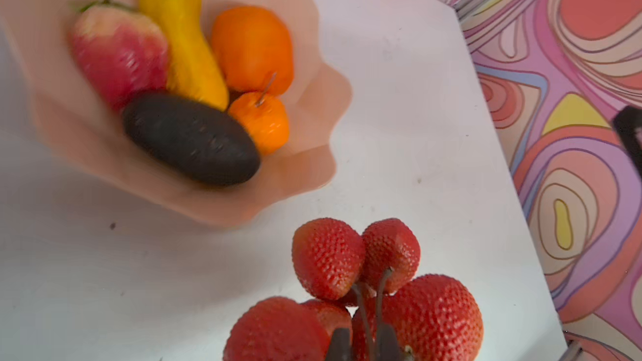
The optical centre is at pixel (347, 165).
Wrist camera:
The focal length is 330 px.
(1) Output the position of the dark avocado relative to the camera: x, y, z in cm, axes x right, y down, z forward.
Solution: -11.2, -1.9, 22.0
